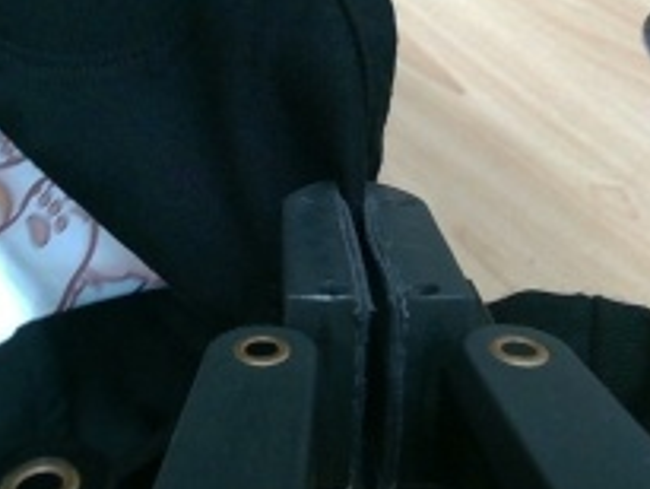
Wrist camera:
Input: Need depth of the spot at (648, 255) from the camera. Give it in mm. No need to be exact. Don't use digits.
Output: two hundred sixty-eight millimetres
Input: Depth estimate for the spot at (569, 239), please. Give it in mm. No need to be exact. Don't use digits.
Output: two hundred sixty-five millimetres
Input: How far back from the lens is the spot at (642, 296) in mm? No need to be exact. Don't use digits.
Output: two hundred sixty-one millimetres
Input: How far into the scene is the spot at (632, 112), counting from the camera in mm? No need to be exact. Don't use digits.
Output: two hundred ninety-four millimetres
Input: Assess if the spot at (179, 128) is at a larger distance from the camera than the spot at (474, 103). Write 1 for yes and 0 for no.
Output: 0
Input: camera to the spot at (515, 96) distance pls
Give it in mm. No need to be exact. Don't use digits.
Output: two hundred eighty-seven millimetres
